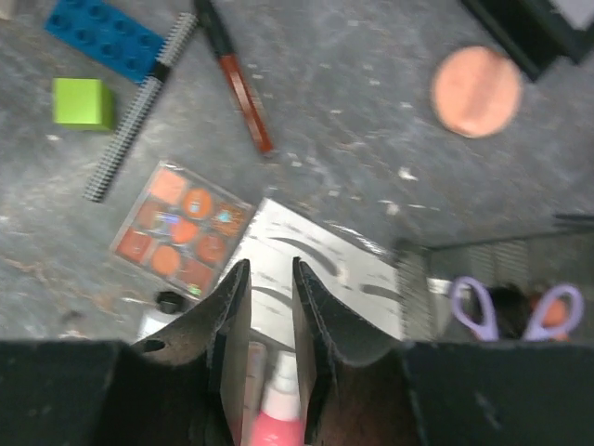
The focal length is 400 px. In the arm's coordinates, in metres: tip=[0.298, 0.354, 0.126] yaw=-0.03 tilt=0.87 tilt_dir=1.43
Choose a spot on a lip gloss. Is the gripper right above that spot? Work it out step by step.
Lip gloss: at (210, 20)
Where the gripper would land: (251, 245)
Offset right in the image ≈ -0.025 m
Offset up in the image ≈ 0.136 m
Image right, in the arm's axes = (cos(yaw), sin(yaw)) = (cos(-0.03), sin(-0.03)) = (1.000, -0.030)
Image up, in the arm's axes = (-sin(yaw), cos(yaw)) = (0.030, 1.000)
Move = offset right * image right + offset up * image up = -0.025 * (1.000, -0.030) + 0.136 * (0.030, 1.000) = (-0.021, 0.137) m
Goal = tip + move = (0.298, 0.354) + (-0.021, 0.137) = (0.277, 0.491) m
Length of the move = sqrt((-0.021)^2 + 0.137^2) = 0.139 m
Lined up (within 0.02 m)? 0.139 >= 0.02, so no
